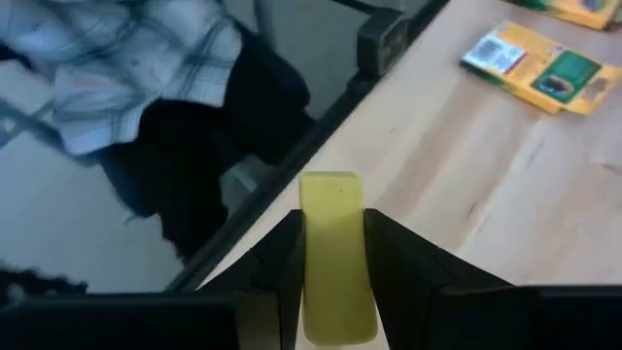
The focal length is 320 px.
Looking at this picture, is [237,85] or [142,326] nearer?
[142,326]

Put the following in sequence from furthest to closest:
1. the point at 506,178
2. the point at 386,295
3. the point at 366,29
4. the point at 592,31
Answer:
the point at 592,31 > the point at 366,29 > the point at 506,178 > the point at 386,295

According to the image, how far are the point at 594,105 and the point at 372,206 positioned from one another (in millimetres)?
203

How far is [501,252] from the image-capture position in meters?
0.231

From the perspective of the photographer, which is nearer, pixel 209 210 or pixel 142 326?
pixel 142 326

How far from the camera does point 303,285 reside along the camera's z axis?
103 millimetres

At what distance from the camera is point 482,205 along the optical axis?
24.8 centimetres

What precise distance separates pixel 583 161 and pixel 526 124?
0.166 feet

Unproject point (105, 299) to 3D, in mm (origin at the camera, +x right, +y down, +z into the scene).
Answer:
(-23, 15, 36)

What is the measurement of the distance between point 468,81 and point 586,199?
140 millimetres

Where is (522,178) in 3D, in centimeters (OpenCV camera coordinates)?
(17.2, 0.5, 25.4)

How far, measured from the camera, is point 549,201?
24.3 cm

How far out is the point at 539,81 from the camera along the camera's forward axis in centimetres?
28.2

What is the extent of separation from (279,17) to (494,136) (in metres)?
0.274

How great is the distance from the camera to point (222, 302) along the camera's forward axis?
0.035m

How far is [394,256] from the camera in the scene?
8.0 cm

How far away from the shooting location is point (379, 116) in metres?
0.301

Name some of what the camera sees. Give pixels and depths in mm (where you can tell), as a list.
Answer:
- plaid shirt (127, 58)
- small yellow block (334, 247): 105 mm
